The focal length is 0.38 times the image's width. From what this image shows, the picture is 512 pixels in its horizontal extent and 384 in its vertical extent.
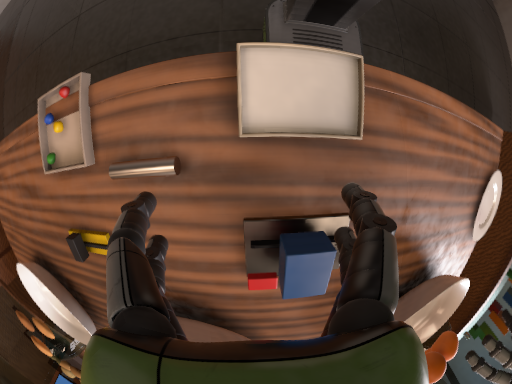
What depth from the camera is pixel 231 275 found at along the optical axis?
343mm

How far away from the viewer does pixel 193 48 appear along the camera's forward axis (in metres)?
0.82

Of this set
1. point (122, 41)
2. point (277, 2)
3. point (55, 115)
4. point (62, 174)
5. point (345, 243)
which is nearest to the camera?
point (345, 243)

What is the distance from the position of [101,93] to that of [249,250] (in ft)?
1.21

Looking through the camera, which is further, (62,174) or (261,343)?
(62,174)

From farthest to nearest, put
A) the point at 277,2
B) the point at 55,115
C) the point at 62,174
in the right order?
the point at 277,2, the point at 62,174, the point at 55,115

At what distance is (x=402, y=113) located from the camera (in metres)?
0.25

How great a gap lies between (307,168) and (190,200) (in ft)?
0.61

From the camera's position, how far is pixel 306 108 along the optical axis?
24.1cm

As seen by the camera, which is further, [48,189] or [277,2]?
[277,2]

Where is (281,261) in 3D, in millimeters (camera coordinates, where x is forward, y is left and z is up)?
(271, -38, -102)

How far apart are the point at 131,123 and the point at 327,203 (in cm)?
34.0

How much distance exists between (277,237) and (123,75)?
0.36 metres

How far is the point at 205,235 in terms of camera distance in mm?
311

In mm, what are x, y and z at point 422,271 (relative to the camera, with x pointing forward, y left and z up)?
(389, -497, -237)

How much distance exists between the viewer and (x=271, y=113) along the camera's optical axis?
243 millimetres

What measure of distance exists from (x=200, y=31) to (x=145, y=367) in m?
1.23

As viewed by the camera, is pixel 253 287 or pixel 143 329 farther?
pixel 253 287

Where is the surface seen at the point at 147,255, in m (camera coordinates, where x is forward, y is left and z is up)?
(0.111, 0.073, -0.043)

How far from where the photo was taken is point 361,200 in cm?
9.7

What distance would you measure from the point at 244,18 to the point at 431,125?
3.477ft

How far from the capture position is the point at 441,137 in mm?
262

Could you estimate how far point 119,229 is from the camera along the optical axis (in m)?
0.07
